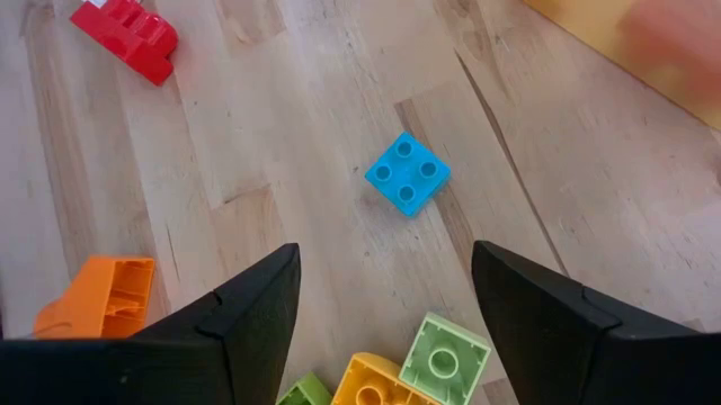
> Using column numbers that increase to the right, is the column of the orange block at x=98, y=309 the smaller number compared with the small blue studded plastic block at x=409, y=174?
Yes
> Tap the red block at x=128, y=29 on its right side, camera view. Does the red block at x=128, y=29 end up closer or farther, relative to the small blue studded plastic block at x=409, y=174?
Farther
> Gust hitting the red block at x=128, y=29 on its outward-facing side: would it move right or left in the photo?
Right
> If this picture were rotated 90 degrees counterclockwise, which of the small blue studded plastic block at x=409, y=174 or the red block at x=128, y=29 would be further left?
The red block
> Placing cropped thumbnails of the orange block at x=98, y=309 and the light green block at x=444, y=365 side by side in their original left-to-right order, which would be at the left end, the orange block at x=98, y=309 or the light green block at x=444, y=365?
The orange block
